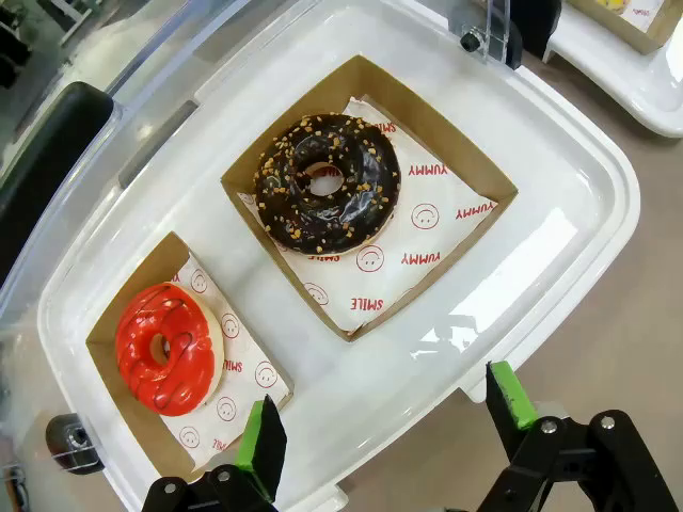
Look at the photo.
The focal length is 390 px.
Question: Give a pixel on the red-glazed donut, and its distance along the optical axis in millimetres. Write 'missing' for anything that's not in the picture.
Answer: (167, 348), 244 millimeters

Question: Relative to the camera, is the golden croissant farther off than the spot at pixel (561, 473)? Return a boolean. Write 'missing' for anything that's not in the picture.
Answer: missing

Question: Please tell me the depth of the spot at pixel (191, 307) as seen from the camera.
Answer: 241 millimeters

